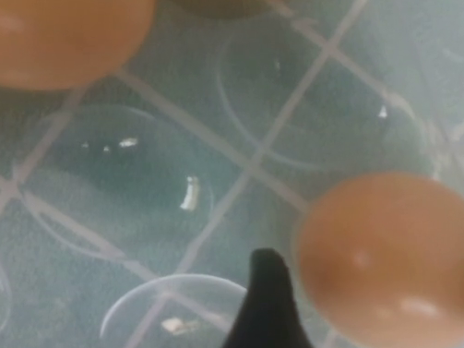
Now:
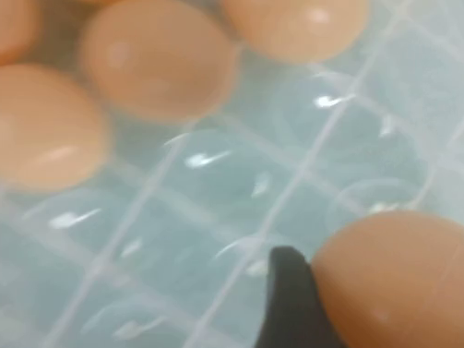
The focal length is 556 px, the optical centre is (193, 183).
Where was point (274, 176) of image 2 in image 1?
[212, 175]
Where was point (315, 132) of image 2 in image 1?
[275, 108]
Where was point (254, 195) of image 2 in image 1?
[180, 204]
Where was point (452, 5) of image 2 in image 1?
out of view
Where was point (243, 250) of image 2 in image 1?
[163, 287]
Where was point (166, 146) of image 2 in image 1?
[39, 127]
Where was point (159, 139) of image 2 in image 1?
[27, 116]
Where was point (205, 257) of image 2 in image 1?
[104, 299]
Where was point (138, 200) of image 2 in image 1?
out of view
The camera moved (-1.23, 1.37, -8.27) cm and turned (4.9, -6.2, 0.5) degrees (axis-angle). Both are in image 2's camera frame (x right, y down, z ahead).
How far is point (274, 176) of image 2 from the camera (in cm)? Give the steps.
In image 1: (212, 175)
Lens distortion: small
Without the rotation = (212, 175) rotated by (-4.9, 6.2, -0.5) degrees = (273, 222)
Disparity in y = 222 - 176 = 46 px
Pixels from centre = 222 - 183 = 39 px
Depth = (focal length * move down - pixels from centre * move ahead) / disparity = (556 * 1.37 - 39 * (-8.27)) / 46 = (761.72 - (-322.53)) / 46 = 1084.25 / 46 = 23.6 cm
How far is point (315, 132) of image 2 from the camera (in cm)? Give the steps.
In image 1: (275, 108)
Lens distortion: small
Without the rotation = (275, 108) rotated by (-4.9, 6.2, -0.5) degrees = (336, 154)
Disparity in y = 154 - 132 = 22 px
Pixels from centre = 154 - 183 = -29 px
Depth = (focal length * move down - pixels from centre * move ahead) / disparity = (556 * 1.37 - (-29) * (-8.27)) / 22 = (761.72 - 239.83) / 22 = 521.89 / 22 = 23.7 cm
